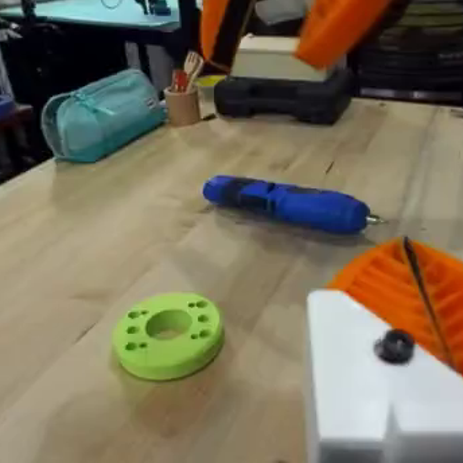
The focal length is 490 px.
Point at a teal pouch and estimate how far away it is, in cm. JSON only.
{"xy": [96, 119], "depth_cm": 76.1}
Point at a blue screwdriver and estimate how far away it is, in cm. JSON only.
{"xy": [330, 211], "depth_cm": 53.8}
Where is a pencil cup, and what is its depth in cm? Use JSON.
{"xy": [183, 101], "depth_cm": 86.9}
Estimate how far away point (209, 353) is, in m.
0.392
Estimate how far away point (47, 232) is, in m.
0.581
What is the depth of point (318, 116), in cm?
86.1
